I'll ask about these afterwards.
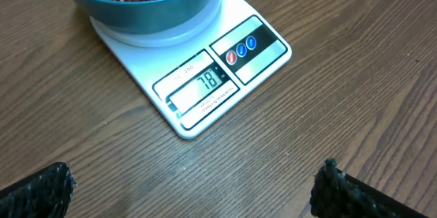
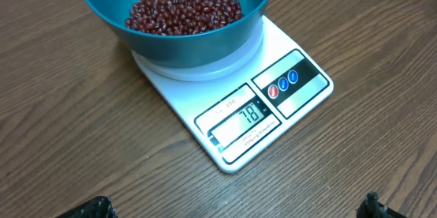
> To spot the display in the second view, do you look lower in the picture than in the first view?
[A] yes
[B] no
A
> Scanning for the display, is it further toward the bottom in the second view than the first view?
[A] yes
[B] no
A
